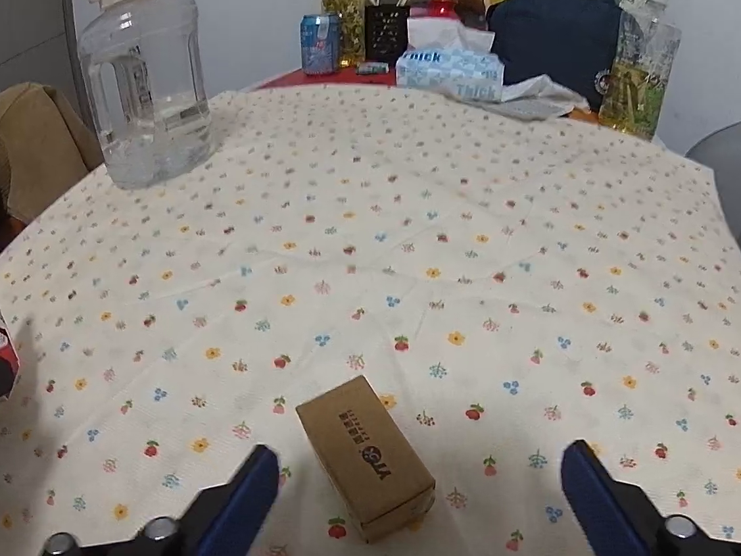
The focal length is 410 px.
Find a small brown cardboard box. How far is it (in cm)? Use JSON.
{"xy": [384, 485], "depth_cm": 11.1}
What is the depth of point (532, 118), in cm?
42.1
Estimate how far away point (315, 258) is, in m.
0.23
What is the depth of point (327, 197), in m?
0.27
